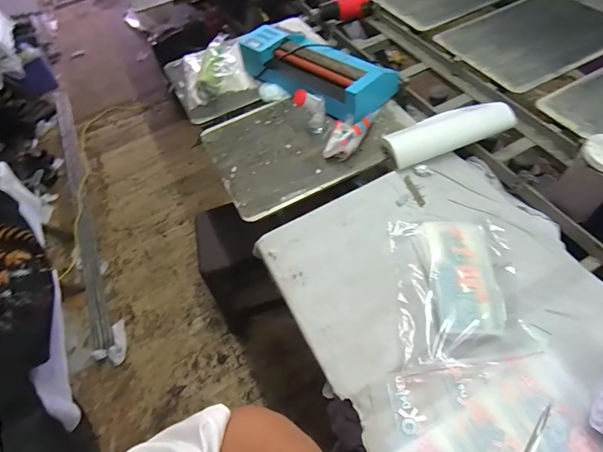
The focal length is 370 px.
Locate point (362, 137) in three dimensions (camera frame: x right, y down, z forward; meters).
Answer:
(0.168, -0.241, 0.989)

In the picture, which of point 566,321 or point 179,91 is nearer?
point 566,321

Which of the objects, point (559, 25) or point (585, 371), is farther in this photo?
point (559, 25)

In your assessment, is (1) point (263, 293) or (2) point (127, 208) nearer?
(1) point (263, 293)

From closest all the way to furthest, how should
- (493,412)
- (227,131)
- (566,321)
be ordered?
(493,412), (566,321), (227,131)

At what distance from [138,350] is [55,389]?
0.72m

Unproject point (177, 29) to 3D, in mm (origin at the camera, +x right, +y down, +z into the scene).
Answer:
(-804, -1281, 2460)

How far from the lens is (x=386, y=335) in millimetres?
688

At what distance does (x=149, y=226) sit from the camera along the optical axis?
6.574 feet

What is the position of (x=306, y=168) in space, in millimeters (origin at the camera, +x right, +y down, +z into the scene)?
(15, -152, 981)

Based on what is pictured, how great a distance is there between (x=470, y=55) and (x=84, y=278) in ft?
6.29

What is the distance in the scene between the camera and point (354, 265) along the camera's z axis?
0.80 meters

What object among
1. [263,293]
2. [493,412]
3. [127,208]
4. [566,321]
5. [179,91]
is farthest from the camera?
[127,208]

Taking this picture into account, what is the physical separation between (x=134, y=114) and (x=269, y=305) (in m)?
1.78

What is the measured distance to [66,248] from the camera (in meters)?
2.02

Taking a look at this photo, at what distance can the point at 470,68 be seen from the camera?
1115mm

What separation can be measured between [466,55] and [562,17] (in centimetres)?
38.6

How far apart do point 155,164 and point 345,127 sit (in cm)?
162.8

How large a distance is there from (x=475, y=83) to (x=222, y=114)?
789mm

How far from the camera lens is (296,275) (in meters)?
0.81

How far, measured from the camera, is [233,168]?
1027mm

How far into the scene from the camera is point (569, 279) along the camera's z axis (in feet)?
2.31

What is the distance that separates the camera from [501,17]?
49.75 inches
